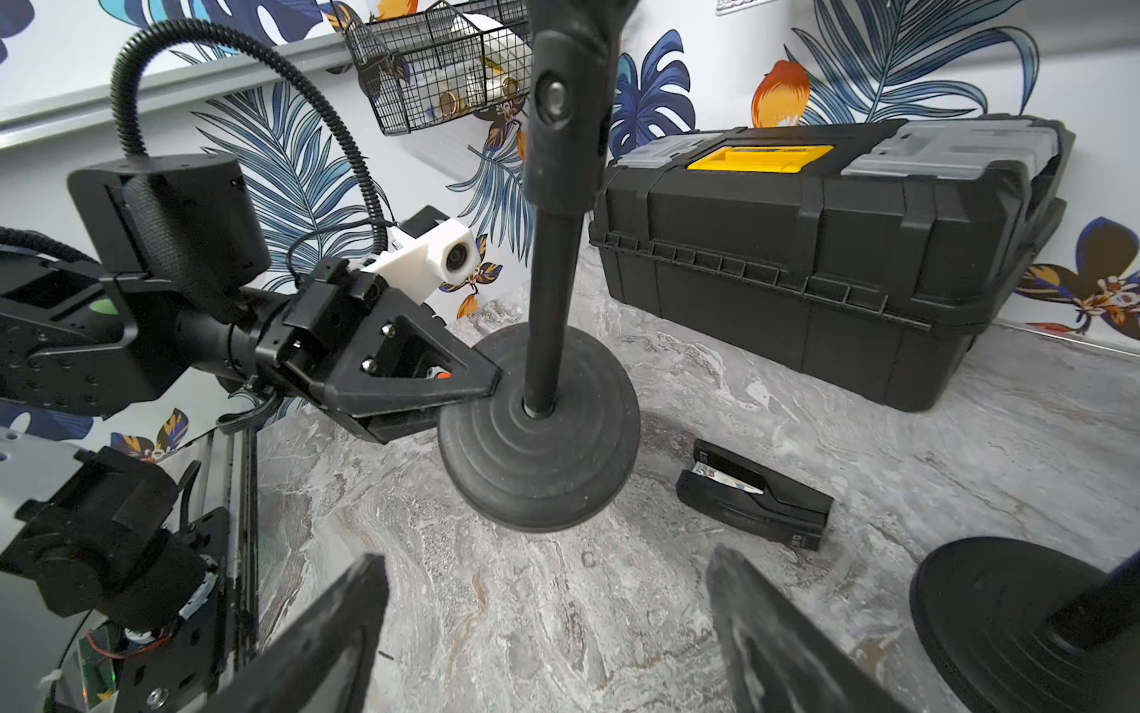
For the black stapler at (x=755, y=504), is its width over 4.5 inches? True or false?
False.
